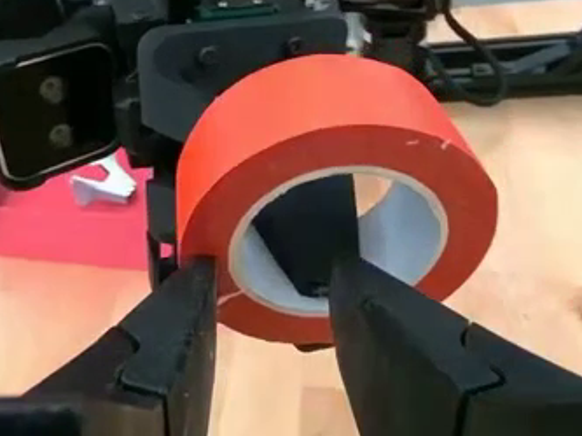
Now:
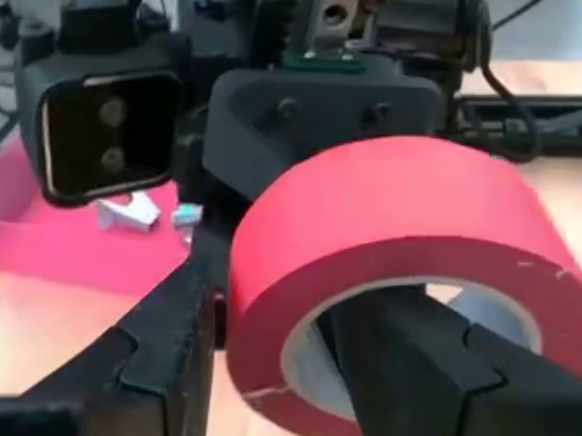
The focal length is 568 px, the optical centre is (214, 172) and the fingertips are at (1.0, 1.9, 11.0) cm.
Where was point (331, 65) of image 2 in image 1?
[243, 11]
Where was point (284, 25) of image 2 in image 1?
out of view
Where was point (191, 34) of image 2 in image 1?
[113, 3]
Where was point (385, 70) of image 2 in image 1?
[295, 9]
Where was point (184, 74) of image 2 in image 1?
[112, 42]
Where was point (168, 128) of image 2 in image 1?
[108, 97]
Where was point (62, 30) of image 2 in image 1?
out of view
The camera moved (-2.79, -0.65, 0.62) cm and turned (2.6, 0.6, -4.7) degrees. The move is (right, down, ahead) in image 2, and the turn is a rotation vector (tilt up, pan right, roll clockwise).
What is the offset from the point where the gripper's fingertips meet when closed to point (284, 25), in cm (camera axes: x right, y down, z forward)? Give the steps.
In image 1: out of view, so can't triangulate
Depth by eye ≈ 15.4 cm
Right of the camera = (x - centre x) × depth / focal length = (284 - 214) × 15.4 / 568 = 1.9 cm
Down from the camera = (y - centre y) × depth / focal length = (25 - 172) × 15.4 / 568 = -4.0 cm
Offset = (right, down, depth) - fingertips = (1.9, -4.0, 15.4) - (1.0, 1.9, 11.0) = (0.9, -5.9, 4.4) cm
Between the fingers? no
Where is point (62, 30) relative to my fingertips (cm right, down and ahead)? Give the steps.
In image 1: out of view, so can't triangulate
Depth by eye ≈ 16.1 cm
Right of the camera = (x - centre x) × depth / focal length = (62 - 214) × 16.1 / 568 = -4.3 cm
Down from the camera = (y - centre y) × depth / focal length = (30 - 172) × 16.1 / 568 = -4.0 cm
Offset = (right, down, depth) - fingertips = (-4.3, -4.0, 16.1) - (1.0, 1.9, 11.0) = (-5.3, -5.9, 5.1) cm
Between the fingers? no
